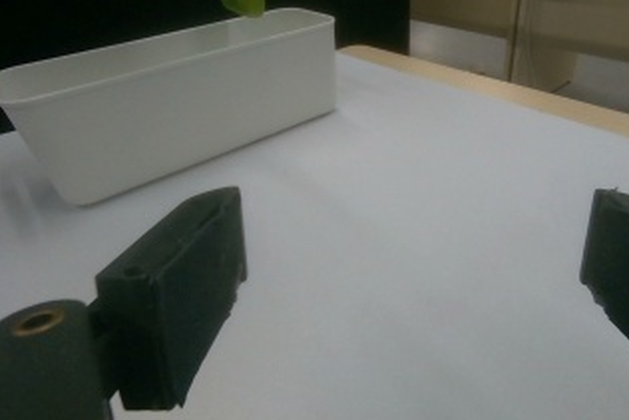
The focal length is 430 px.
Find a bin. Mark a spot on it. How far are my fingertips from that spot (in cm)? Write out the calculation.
Where the fingertips would meet: at (407, 214), depth ≈ 11.2 cm
Bin: at (166, 100), depth ≈ 33.9 cm
Forward = object depth - fingertip depth = 33.9 - 11.2 = 22.7 cm
Right of the fingertips ≈ -17.2 cm
Down from the fingertips ≈ -7.3 cm
Distance = √(forward² + right² + down²) = √(22.7² + (-17.2)² + (-7.3)²) = 29.4 cm
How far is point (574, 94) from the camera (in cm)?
207.4
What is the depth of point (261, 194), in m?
0.343
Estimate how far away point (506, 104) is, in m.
0.456
